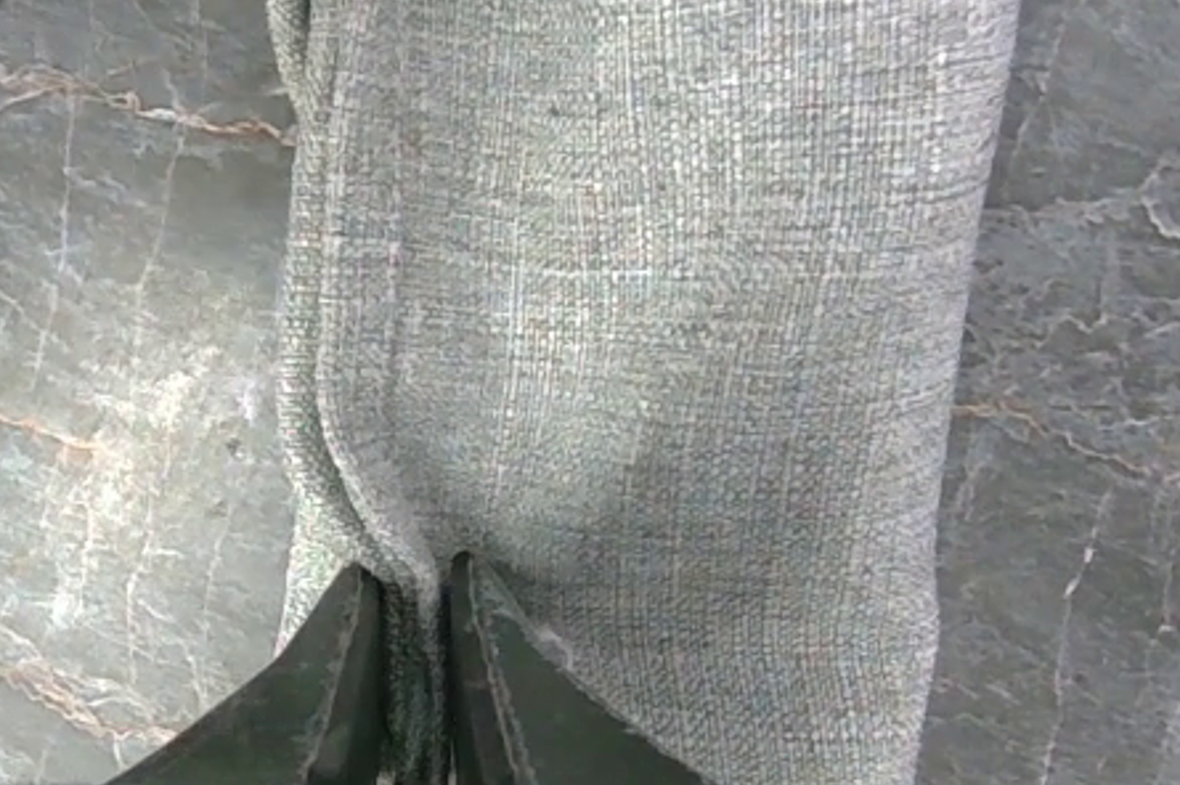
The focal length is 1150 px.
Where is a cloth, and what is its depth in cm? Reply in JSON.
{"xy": [643, 30], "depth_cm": 13.2}
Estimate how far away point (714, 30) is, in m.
0.130
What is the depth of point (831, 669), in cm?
14.2
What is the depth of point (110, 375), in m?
0.163
